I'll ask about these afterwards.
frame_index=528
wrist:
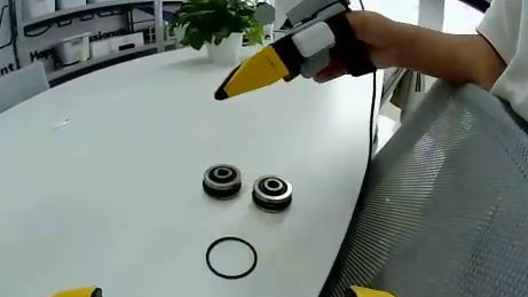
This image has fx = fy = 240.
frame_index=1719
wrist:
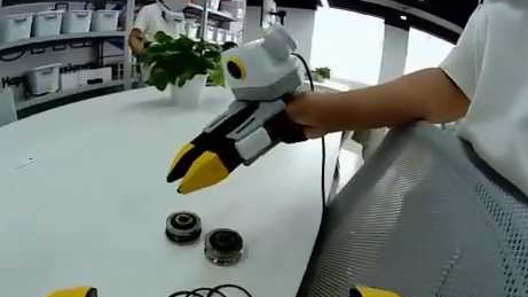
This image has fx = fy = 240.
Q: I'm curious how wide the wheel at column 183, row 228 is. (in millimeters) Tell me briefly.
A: Around 39 millimeters, I'd say.
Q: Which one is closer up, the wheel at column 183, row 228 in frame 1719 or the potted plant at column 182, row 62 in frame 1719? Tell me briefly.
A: The wheel sits closer.
